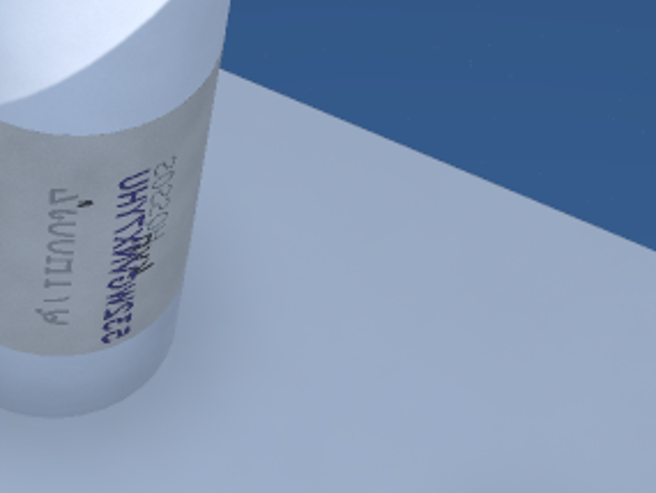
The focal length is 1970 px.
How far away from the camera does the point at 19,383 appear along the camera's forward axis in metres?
0.64

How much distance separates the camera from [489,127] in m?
1.98

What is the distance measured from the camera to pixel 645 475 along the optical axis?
2.229 feet

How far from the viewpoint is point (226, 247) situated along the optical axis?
2.317 ft

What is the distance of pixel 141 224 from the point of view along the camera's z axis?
578 millimetres

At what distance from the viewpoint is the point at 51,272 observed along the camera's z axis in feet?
1.92
